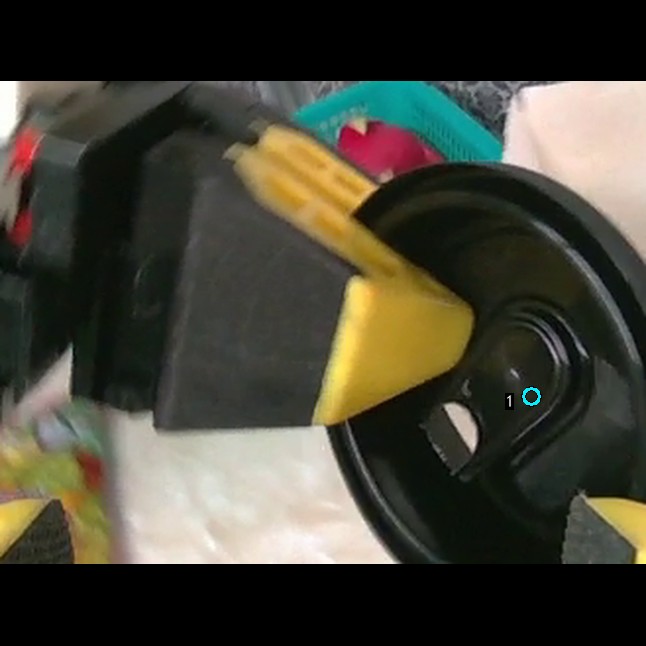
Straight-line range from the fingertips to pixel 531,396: 0.083 m.
